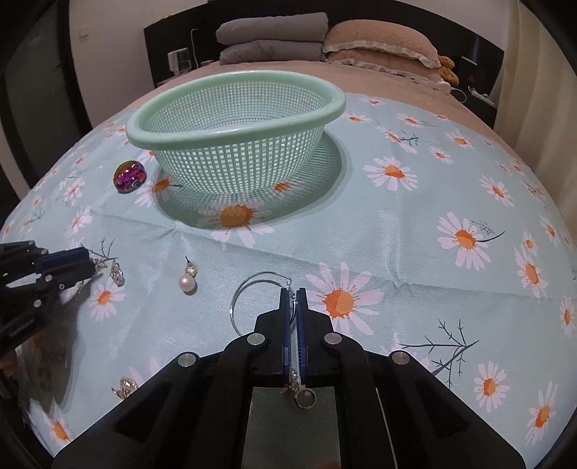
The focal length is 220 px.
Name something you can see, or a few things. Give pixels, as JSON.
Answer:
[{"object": "mint-green plastic mesh basket", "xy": [230, 111]}]

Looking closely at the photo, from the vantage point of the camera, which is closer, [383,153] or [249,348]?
[249,348]

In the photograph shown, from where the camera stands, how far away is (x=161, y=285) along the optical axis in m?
0.137

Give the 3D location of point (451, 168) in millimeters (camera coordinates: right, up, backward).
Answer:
(215, 95, -222)

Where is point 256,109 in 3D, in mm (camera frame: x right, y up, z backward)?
(-42, 178, -263)

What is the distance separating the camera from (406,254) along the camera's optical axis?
14.7 cm

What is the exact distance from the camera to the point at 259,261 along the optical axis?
14.8 centimetres

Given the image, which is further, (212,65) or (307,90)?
(212,65)

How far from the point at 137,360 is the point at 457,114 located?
0.829 metres

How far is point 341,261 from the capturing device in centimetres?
14.7

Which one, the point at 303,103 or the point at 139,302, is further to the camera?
the point at 303,103

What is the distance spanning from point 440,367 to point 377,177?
0.573 ft

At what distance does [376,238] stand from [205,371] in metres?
0.141

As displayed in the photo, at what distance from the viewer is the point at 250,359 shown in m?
0.069

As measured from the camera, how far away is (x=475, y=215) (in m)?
0.168

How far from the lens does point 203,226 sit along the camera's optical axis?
6.55 inches

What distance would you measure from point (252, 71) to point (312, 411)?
343 mm

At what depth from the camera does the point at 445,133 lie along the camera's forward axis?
302mm
